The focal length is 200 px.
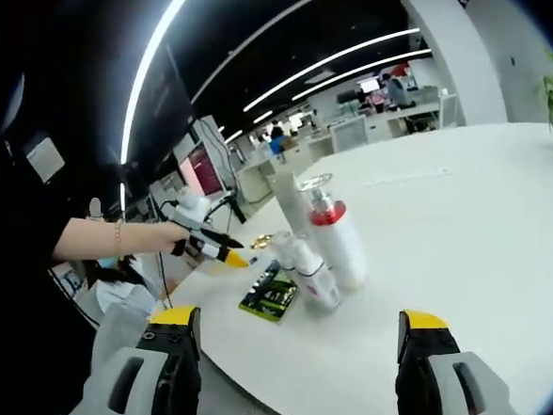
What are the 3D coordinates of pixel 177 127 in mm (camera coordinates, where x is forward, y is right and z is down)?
(628, -371, -299)

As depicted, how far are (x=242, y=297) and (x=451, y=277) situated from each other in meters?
0.365

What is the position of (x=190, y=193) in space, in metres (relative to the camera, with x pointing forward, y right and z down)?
(0.366, -0.171, -0.029)

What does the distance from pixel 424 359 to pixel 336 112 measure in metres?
5.806

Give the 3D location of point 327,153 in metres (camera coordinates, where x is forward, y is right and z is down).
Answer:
(2.614, 0.699, -0.750)

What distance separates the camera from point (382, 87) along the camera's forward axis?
12.678 feet

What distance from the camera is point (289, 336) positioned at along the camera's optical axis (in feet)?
0.757

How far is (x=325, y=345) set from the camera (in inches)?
7.57

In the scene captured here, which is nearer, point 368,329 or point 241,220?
point 368,329

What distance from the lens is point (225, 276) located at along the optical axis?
0.475 metres

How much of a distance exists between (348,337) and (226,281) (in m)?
0.335

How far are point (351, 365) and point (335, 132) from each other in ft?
6.049

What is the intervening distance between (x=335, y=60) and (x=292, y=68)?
3.897 feet

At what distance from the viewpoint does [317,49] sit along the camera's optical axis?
128.03 inches

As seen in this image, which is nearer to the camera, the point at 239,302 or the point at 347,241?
the point at 347,241

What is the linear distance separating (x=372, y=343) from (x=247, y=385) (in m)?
0.166

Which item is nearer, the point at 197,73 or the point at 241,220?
the point at 241,220

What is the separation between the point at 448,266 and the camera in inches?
7.25

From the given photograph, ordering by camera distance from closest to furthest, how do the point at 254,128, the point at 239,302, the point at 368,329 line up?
1. the point at 368,329
2. the point at 239,302
3. the point at 254,128

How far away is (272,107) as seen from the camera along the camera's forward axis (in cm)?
519.9

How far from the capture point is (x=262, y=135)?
534.9 cm

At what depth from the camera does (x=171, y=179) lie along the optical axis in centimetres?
466.2

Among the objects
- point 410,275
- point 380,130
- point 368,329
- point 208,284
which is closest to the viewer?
point 368,329
